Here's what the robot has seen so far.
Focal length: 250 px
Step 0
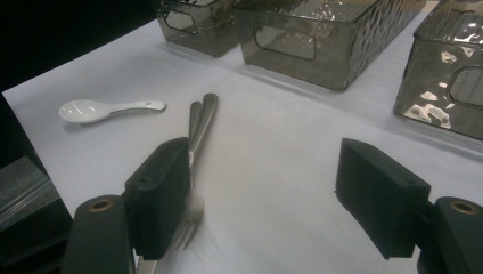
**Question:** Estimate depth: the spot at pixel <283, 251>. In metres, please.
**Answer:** 0.169m.

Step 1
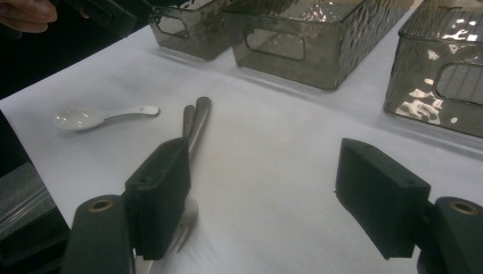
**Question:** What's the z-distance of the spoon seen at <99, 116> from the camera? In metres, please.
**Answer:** 0.322m.

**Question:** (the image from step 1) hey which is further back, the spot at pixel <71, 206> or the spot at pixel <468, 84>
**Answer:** The spot at pixel <71, 206>.

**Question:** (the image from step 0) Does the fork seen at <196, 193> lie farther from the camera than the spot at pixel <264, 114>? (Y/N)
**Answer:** N.

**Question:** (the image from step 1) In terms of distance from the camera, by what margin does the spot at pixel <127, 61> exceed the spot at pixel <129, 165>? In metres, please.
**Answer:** 0.181m.

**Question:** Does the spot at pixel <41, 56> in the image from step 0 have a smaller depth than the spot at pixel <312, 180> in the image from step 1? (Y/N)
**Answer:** N.

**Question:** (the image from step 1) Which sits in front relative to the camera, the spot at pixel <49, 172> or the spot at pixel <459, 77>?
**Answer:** The spot at pixel <459, 77>.

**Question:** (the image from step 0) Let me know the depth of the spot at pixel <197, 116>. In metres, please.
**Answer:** 0.284m.

